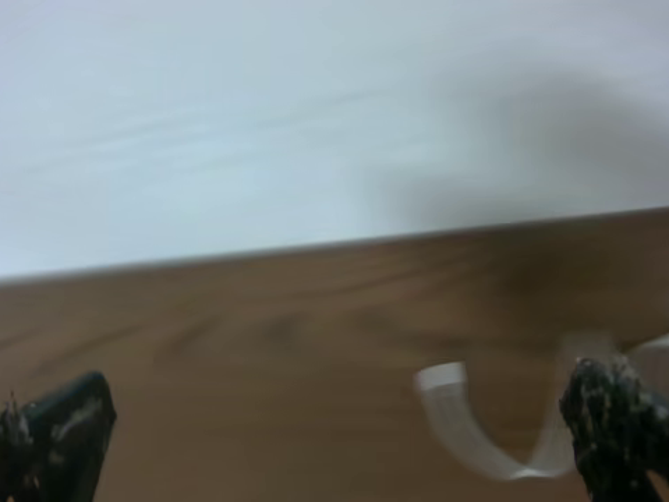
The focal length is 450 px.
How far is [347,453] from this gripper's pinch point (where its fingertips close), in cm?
24.1

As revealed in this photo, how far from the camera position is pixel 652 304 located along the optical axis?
312 mm

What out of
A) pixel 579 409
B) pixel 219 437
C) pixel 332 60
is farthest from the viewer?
pixel 219 437

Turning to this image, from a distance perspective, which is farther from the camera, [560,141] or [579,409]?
[560,141]

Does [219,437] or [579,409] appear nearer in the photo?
[579,409]

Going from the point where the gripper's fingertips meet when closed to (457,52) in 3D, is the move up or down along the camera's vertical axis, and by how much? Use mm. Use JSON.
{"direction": "up", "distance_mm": 143}

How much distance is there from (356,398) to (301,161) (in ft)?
0.577

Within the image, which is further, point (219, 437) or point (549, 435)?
point (219, 437)

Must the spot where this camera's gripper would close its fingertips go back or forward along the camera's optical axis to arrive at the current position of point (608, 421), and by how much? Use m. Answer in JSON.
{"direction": "back", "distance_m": 0.020}

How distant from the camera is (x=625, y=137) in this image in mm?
294

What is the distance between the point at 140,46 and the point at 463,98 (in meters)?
0.189

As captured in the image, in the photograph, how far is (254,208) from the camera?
37.6cm

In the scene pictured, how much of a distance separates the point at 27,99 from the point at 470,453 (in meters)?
0.365

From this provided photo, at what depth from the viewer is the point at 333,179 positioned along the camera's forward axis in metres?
0.341

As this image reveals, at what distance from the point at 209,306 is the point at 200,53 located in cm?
22.5

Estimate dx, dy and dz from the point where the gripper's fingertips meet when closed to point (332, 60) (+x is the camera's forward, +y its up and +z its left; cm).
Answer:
(15.9, 14.1, 0.0)

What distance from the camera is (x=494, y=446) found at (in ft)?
0.957

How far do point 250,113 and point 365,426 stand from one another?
0.226 meters

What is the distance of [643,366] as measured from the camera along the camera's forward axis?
294 millimetres

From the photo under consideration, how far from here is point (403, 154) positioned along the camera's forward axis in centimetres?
31.5

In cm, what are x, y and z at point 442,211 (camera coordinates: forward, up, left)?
(36.9, 3.2, -8.8)

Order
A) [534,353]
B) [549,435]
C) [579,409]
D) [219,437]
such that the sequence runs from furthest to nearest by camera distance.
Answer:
[219,437] > [534,353] > [549,435] > [579,409]

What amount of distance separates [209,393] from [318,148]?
21.1 centimetres

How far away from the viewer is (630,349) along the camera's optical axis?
30.1 cm

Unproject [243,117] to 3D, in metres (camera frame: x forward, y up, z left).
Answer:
(0.292, 0.086, 0.059)

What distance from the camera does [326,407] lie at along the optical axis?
0.332 meters

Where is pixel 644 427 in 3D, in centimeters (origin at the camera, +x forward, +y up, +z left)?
(6.9, -2.7, -4.7)
